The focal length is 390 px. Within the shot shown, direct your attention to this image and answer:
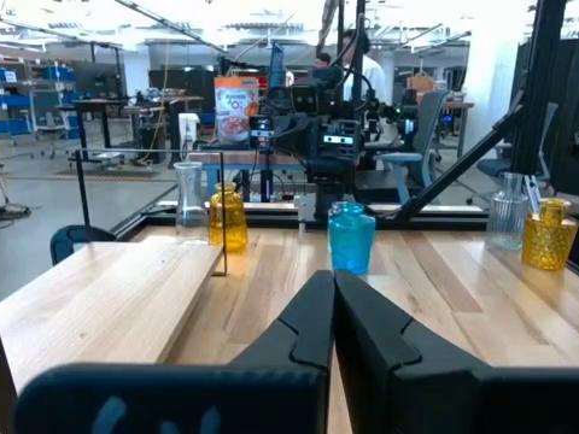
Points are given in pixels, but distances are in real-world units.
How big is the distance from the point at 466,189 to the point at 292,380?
4489mm

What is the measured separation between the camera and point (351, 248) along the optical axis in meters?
0.567

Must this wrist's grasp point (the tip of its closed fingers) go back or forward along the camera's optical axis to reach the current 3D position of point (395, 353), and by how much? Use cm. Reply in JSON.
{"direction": "back", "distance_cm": 4.8}

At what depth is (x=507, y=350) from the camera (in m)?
0.398

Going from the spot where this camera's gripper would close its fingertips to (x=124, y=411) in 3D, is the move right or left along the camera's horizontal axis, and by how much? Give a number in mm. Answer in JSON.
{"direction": "left", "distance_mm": 28}

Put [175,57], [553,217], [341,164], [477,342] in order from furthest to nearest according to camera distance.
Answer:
[175,57]
[341,164]
[553,217]
[477,342]

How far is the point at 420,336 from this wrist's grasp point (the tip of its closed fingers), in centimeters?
4.4

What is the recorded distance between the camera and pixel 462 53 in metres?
4.179

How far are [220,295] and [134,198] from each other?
350.9 centimetres

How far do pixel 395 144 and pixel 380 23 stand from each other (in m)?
2.850

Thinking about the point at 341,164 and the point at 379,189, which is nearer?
the point at 341,164

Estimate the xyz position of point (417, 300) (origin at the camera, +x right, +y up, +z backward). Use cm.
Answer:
(16.6, -10.9, -50.0)

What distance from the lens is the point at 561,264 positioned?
1.932 feet

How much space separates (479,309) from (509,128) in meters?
0.377

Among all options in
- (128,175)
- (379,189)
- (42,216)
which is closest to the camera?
(379,189)

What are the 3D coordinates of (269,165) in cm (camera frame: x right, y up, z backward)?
(-8.9, 23.2, -178.3)

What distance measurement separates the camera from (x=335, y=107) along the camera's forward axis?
0.648 m

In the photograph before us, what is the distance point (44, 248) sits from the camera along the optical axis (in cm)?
287.8

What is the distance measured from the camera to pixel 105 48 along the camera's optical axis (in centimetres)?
441.3

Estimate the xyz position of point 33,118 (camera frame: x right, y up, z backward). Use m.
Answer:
(-3.041, 1.167, -4.693)

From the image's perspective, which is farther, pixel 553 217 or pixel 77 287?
pixel 553 217

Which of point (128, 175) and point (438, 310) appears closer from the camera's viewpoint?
point (438, 310)

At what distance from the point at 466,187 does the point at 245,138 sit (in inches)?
121.55

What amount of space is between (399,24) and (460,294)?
169.15 inches

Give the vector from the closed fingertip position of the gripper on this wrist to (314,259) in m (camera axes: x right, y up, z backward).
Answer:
(0.027, -0.049, -0.519)

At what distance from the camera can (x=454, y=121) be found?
461.9cm

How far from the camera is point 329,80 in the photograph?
0.637 meters
